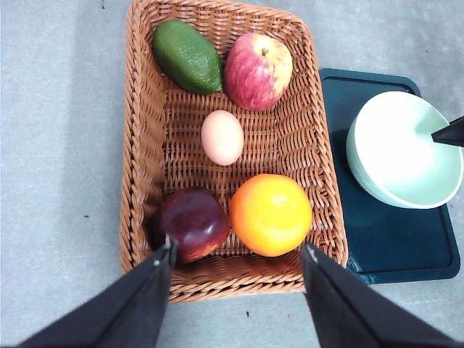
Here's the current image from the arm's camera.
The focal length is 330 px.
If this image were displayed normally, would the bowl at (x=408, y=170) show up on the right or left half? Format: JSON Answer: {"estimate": "right"}
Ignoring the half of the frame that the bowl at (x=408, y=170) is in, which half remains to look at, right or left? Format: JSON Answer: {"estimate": "left"}
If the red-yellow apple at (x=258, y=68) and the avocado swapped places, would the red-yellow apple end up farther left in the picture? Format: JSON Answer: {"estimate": "yes"}
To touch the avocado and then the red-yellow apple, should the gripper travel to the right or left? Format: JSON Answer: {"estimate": "right"}
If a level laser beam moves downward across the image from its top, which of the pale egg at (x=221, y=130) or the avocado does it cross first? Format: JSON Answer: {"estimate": "the avocado"}
